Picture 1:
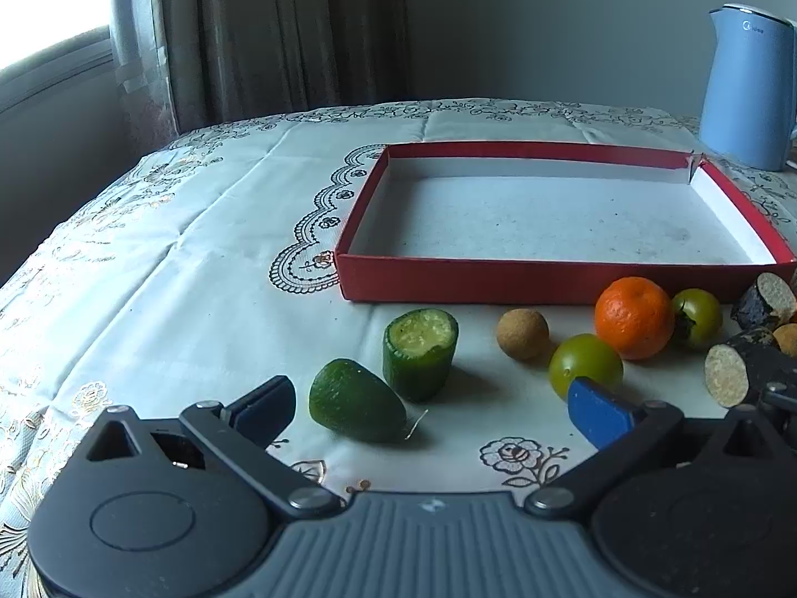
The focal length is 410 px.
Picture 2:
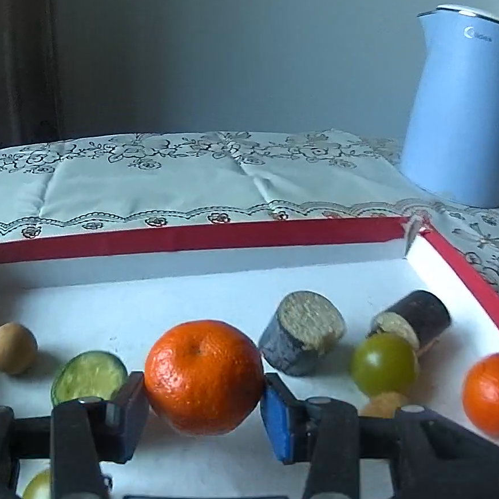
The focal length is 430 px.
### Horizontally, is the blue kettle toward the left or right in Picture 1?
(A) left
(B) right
B

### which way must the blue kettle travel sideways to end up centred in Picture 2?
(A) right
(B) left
B

